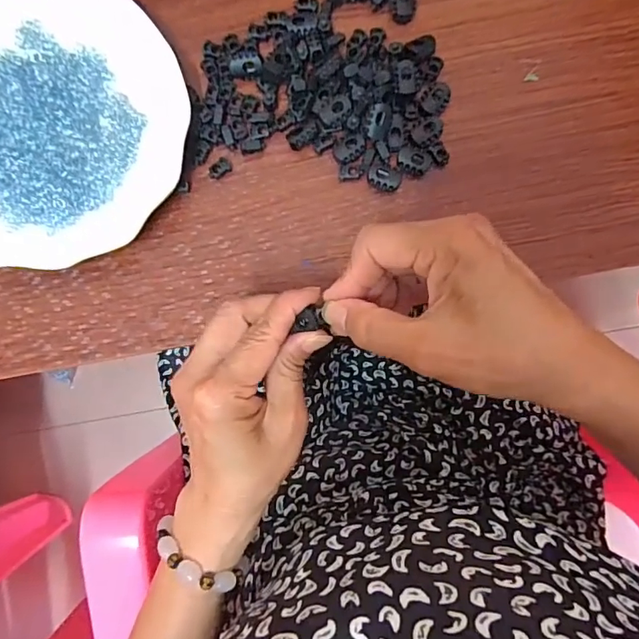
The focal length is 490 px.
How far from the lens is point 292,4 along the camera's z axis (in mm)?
333

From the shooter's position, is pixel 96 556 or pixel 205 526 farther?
pixel 96 556

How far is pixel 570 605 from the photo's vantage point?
0.634 feet

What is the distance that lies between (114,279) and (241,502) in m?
0.175

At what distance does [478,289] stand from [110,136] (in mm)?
258

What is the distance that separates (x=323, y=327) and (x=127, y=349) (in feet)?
0.482

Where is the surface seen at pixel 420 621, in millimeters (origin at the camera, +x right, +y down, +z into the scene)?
(40, 120, 193)

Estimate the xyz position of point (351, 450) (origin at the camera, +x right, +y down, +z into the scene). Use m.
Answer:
(0.025, 0.104, 0.384)

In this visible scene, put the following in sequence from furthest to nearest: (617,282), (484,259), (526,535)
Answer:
1. (617,282)
2. (526,535)
3. (484,259)

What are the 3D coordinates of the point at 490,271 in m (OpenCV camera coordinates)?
(0.072, -0.020, 0.209)

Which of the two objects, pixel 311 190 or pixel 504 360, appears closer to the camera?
pixel 504 360

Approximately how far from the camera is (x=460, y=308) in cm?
21.2

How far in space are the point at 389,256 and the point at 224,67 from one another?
19.6cm

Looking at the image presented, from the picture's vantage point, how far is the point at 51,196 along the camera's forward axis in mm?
311

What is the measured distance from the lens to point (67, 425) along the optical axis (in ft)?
2.624

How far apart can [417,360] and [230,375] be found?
0.291ft

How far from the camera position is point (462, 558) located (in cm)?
21.8

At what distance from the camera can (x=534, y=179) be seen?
0.333m

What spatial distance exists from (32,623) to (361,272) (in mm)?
944

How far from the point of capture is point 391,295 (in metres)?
0.266

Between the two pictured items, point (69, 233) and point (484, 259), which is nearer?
point (484, 259)

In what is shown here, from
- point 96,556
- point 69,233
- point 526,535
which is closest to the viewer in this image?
point 526,535

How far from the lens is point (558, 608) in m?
0.191
